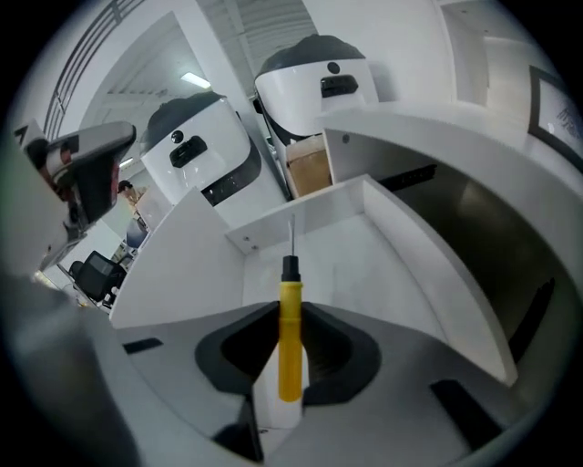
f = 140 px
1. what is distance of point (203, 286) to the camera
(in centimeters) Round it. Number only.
18
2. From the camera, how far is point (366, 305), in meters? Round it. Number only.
0.17
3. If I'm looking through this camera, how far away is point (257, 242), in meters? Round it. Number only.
0.29
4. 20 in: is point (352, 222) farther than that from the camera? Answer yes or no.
no
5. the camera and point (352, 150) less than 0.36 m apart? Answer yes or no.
yes
